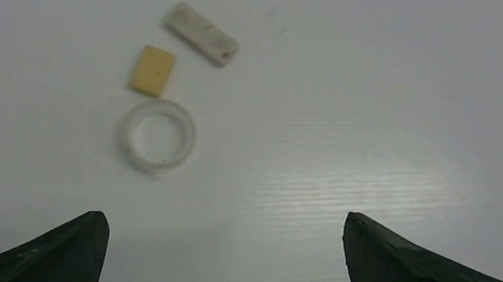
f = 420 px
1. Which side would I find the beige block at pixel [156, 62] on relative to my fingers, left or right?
Left
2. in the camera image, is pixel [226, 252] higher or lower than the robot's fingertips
Lower
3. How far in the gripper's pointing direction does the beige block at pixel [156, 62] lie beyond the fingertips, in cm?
16.8 centimetres
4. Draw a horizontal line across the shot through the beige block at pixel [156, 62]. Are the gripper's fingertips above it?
No
